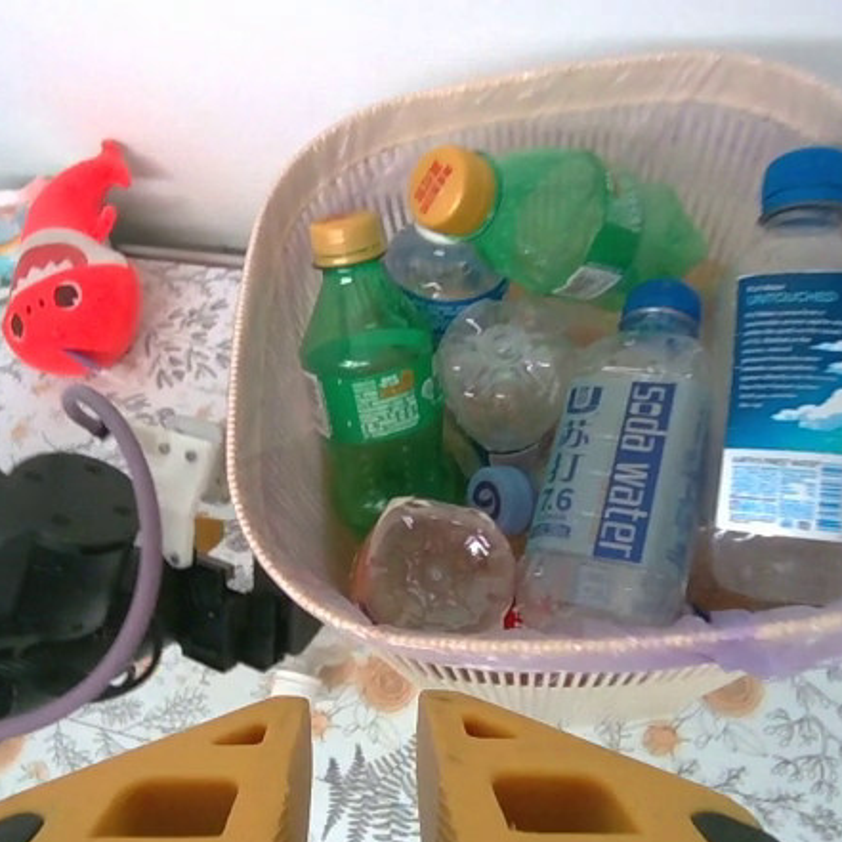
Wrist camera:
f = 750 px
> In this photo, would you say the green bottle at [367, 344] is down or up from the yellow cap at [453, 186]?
Down.
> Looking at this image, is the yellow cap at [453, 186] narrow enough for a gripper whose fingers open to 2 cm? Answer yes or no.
No.
